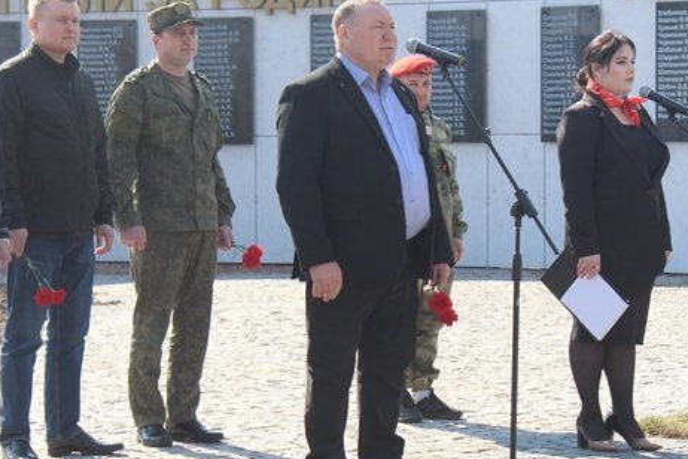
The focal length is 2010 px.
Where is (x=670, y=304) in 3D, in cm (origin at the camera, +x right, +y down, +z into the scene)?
(257, 59, 1579)

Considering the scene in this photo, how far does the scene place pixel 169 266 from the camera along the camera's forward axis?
361 inches

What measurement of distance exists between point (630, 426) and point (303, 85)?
8.02 ft

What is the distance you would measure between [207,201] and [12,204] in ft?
3.48

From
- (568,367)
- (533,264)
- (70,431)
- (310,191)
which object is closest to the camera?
(310,191)

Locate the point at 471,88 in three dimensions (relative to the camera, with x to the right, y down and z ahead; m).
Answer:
(1.21, -1.34, 19.19)

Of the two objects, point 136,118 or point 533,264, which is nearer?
point 136,118

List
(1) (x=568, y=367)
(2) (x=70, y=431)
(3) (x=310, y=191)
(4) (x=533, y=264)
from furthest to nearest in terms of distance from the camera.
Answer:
(4) (x=533, y=264) → (1) (x=568, y=367) → (2) (x=70, y=431) → (3) (x=310, y=191)

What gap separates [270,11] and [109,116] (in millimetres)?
10797

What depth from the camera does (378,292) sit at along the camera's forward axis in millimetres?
7623

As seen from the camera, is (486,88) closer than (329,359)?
No

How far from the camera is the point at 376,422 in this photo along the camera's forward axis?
7.72 m

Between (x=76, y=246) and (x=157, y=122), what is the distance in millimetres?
747

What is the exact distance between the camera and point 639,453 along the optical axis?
8.82 metres

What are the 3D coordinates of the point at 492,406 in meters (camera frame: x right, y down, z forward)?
(0.77, 0.92, 10.42)

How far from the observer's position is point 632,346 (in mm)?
9002

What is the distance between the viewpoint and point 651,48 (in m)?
18.4

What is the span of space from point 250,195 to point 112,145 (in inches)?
426

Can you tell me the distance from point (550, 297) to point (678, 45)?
3.15 metres

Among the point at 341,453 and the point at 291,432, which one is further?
the point at 291,432

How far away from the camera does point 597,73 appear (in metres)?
9.03

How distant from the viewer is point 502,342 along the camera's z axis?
528 inches

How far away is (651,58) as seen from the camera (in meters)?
18.4
